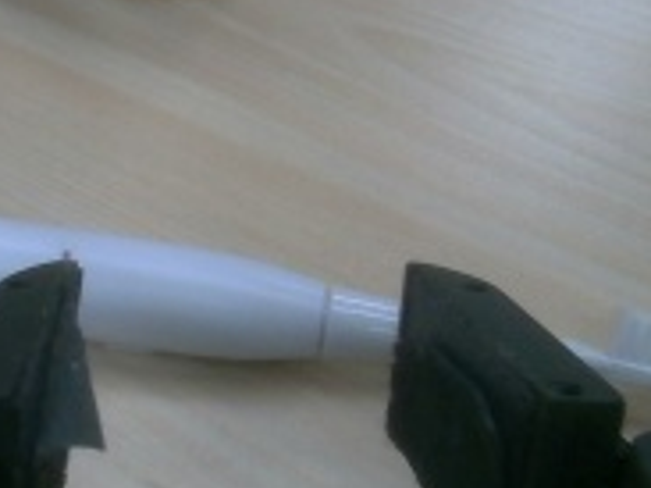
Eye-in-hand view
Prompt: Depth-wise, which is further back, the surface at 90,222 or the surface at 400,475? Tell me briefly.
Response: Probably the surface at 90,222.

Prompt: Is the surface at 97,194 further back in the scene than the surface at 268,51? Reply YES or NO.
Response: NO

Prompt: Where along the depth axis is the surface at 385,133, counting from the camera? Tell me briefly.
Response: Its depth is about 23.0 centimeters.

Prompt: the depth at the surface at 329,44? Tell me briefly.
Response: It's 25.4 centimeters away.

Prompt: Is the gap between the camera and the surface at 30,12 smaller than 36 centimeters? Reply YES or NO.
Response: YES

Prompt: Distance between the surface at 329,44 and the surface at 400,475 please
Tell me briefly.
Response: Roughly 14.3 centimeters.

Prompt: Estimate, in the real 3D scene, the distance from the surface at 385,133 to the surface at 97,194. Tell me briefly.
Response: Around 8.4 centimeters, point to point.

